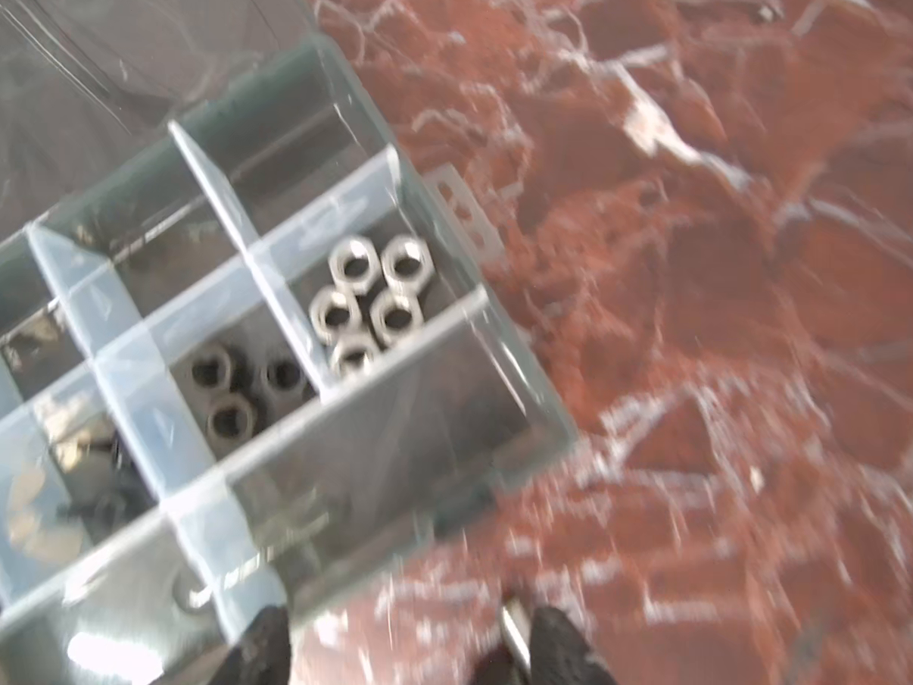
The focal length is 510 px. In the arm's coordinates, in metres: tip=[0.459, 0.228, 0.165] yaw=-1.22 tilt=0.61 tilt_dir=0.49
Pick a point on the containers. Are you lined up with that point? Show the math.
Containers: pixel (211, 180)
Going straight down, the gripper lands at: (429, 497)
Error right in the picture ≈ -0.090 m
Error up in the picture ≈ 0.130 m
Picture right, in the arm's axes = (cos(yaw), sin(yaw)) = (cos(-1.22), sin(-1.22)) = (0.344, -0.939)
Picture up, in the arm's axes = (-sin(yaw), cos(yaw)) = (0.939, 0.344)
Move = error right × picture right + error up × picture up = -0.090 × (0.344, -0.939) + 0.130 × (0.939, 0.344) = (0.091, 0.129) m
New position = tip + move = (0.459, 0.228) + (0.091, 0.129) = (0.550, 0.357) m
Length of the move = √(0.091² + 0.129²) = 0.158 m
Lined up (within 0.02 m)? 0.158 ≥ 0.02, so no
